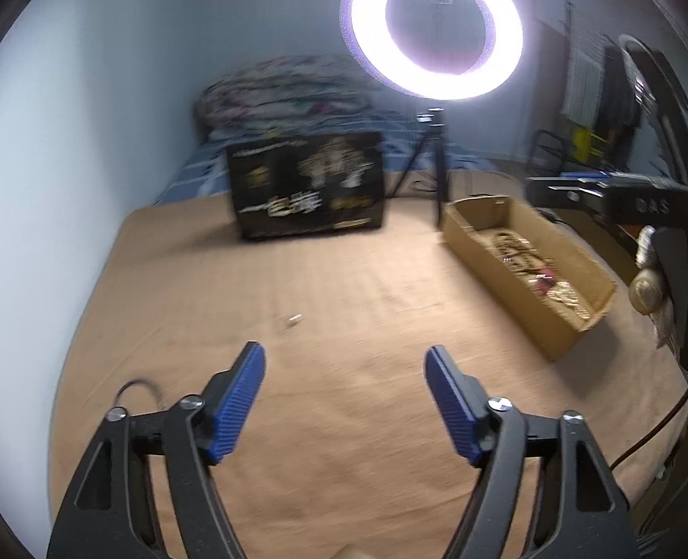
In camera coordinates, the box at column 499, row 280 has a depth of 30.3 centimetres.
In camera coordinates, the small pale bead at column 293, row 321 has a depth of 30.5 centimetres.
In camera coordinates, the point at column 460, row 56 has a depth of 29.0 centimetres.
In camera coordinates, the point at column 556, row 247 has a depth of 35.3 centimetres.
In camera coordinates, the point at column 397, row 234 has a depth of 42.9 centimetres.
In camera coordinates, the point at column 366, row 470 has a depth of 19.2 centimetres.
